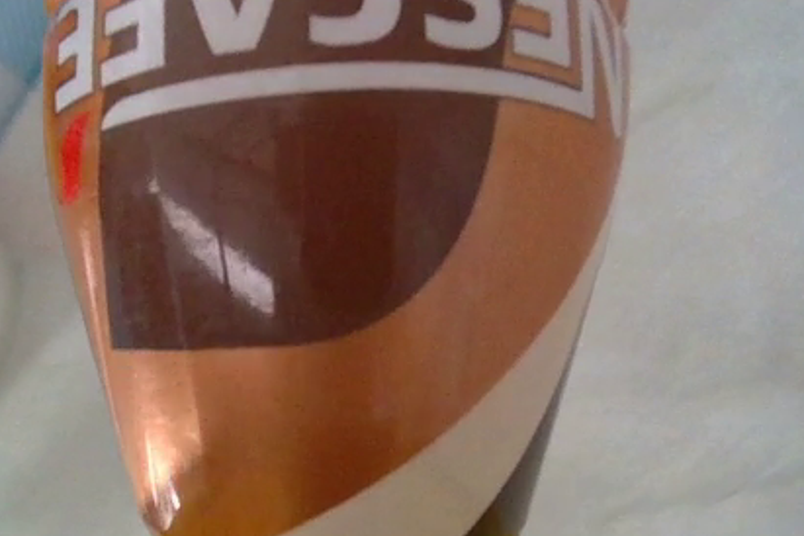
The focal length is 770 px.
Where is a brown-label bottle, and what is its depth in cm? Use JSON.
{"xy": [339, 65], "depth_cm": 5.4}
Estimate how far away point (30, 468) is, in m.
0.438
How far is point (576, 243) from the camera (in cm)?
6.1
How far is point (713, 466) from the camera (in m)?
0.223
